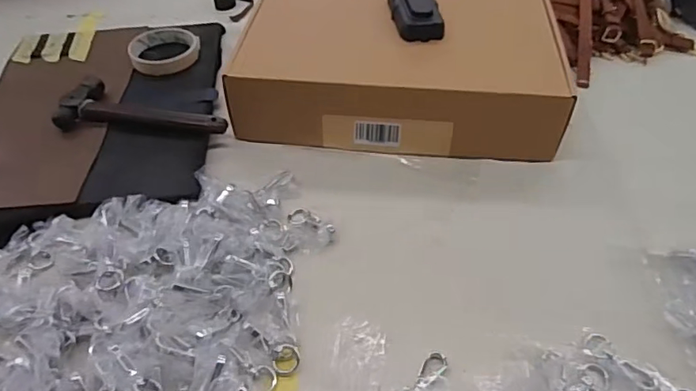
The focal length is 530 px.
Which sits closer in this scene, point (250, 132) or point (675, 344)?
point (675, 344)

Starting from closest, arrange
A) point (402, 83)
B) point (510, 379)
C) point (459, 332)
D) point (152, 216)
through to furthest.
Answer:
point (510, 379), point (459, 332), point (152, 216), point (402, 83)

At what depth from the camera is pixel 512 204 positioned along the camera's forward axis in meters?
0.519

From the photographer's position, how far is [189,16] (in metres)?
0.798

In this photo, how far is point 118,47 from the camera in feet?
2.365

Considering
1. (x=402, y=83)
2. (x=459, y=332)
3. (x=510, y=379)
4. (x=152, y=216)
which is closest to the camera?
(x=510, y=379)

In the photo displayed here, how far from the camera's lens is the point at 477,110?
0.554 meters

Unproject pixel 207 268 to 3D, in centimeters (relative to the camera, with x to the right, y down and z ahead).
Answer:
(-12.0, 6.2, 45.4)

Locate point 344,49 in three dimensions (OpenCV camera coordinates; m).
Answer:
(-0.004, -0.163, 0.589)

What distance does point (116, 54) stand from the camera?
0.710 meters

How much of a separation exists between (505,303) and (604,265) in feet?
0.338

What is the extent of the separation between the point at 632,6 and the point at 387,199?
50.0 cm

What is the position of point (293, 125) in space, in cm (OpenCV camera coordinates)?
(-5.9, -7.6, 57.8)

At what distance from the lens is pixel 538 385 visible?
0.395 meters

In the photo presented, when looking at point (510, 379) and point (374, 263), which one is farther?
point (374, 263)

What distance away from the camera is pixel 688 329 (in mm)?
429

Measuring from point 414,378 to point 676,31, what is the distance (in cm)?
68.3

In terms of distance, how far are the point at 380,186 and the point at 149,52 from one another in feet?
1.249

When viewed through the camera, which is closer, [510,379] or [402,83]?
[510,379]

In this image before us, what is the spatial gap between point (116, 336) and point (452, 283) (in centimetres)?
28.3

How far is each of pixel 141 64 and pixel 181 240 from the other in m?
0.312

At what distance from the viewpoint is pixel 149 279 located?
44.9 cm

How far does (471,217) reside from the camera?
519 millimetres
